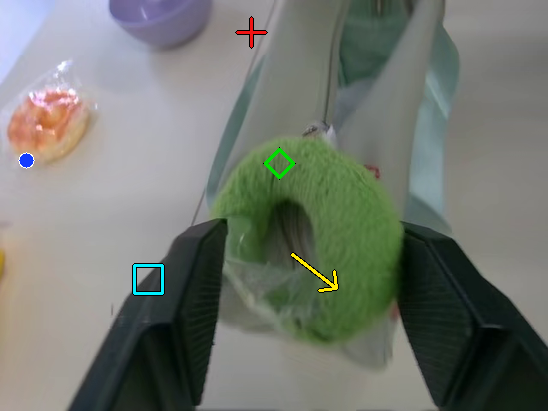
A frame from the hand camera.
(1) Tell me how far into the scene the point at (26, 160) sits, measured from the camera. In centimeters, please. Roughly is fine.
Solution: 44 cm
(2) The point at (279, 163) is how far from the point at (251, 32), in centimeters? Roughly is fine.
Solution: 38 cm
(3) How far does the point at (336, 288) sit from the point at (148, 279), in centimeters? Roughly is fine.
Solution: 4 cm
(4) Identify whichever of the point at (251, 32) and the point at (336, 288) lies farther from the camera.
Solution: The point at (251, 32)
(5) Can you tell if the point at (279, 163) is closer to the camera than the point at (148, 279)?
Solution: No
